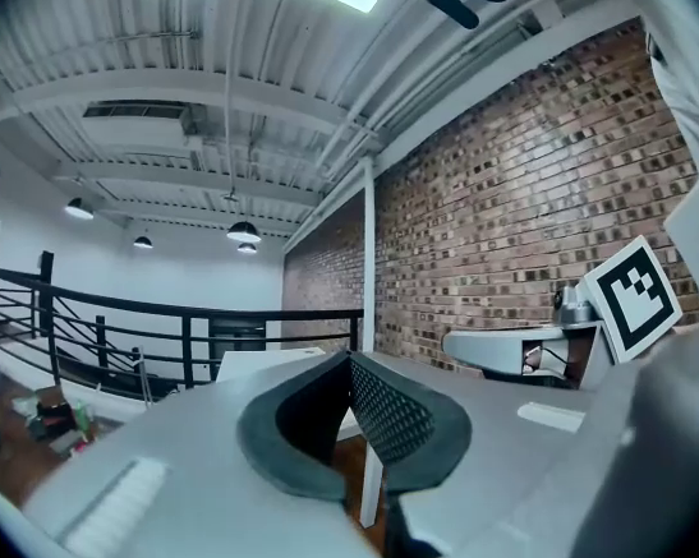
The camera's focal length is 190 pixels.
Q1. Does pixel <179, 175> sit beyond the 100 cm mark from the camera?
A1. yes

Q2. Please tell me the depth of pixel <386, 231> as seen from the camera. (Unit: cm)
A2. 172.4

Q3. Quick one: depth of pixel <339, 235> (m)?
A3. 2.638

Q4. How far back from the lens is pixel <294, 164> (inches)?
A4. 96.8

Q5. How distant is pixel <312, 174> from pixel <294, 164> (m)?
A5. 0.352

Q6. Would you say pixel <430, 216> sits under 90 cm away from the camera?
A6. no

